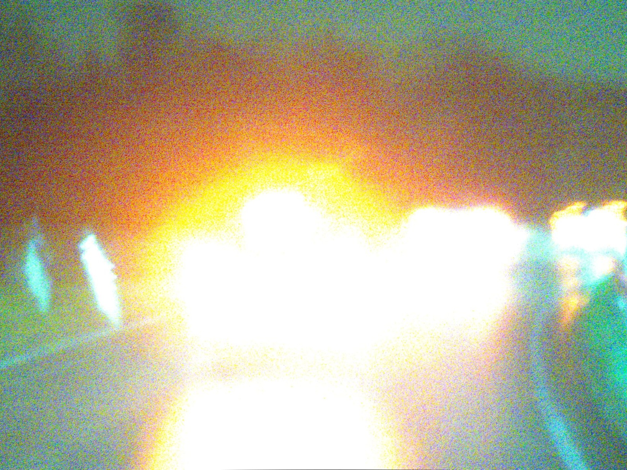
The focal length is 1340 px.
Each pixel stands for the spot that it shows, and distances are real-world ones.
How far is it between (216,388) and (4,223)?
46718 mm

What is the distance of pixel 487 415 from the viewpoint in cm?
990

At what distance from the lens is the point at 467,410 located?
10.00 meters

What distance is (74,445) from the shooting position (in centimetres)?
861

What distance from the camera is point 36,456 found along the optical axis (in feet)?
27.0

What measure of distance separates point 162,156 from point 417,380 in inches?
2515

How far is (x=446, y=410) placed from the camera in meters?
10.1

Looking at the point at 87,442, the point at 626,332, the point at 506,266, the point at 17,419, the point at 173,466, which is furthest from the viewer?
the point at 506,266

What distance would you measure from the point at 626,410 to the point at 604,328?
576cm

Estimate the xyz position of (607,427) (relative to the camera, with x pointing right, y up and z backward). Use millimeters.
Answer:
(2058, -1337, -9363)

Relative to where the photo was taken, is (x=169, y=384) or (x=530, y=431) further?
(x=169, y=384)

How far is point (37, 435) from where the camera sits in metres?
9.00

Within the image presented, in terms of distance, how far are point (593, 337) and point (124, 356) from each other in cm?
520

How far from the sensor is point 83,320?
56.6 ft

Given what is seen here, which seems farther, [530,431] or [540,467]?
[530,431]

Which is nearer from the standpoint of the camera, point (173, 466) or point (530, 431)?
point (173, 466)

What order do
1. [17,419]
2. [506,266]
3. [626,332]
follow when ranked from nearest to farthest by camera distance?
[17,419], [626,332], [506,266]

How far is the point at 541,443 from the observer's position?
876 centimetres

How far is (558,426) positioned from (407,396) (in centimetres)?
168

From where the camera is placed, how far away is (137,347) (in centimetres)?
1427

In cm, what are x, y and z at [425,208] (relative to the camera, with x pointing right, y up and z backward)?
(231, 55, -2773)

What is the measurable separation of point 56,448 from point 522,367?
554 centimetres

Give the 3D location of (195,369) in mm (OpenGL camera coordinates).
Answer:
(-1048, -1187, -11941)
